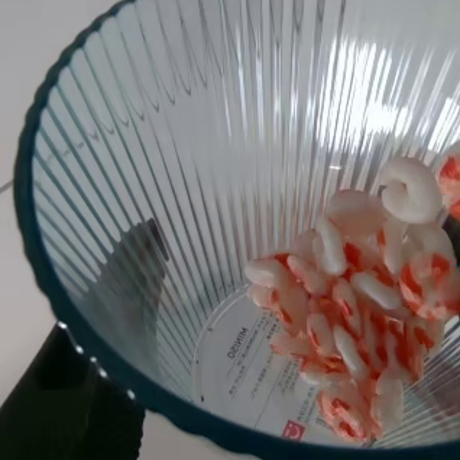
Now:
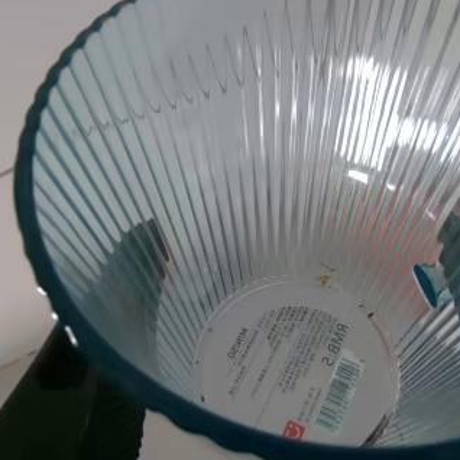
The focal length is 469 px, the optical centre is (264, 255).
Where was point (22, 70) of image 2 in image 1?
out of view
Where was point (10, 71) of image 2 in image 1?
out of view
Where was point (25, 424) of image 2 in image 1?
on the gripper
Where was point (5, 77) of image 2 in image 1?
out of view
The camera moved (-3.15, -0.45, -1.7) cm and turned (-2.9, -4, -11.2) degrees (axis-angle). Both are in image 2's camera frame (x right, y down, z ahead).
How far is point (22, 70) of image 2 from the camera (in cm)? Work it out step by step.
Same point in image 1: out of view, so can't triangulate
Estimated depth ≈ 39.7 cm
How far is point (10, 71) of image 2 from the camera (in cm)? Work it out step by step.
Same point in image 1: out of view, so can't triangulate
Estimated depth ≈ 39.8 cm
